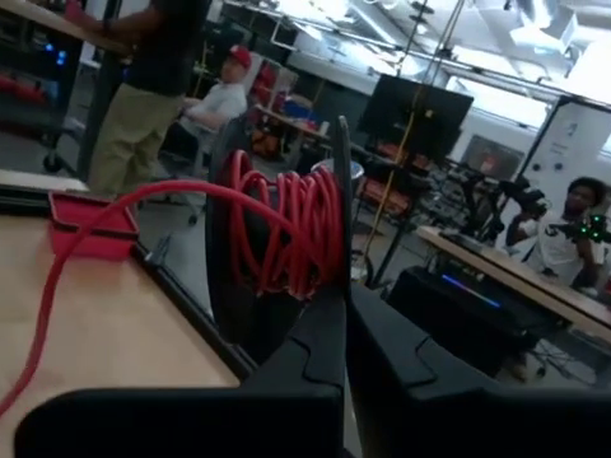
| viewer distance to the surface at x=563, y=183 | 3.55m |
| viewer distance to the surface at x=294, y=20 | 5.16m |
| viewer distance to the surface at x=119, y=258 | 0.60m |
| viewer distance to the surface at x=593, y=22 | 3.74m |
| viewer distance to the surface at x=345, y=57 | 5.12m |
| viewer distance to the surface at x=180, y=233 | 2.72m |
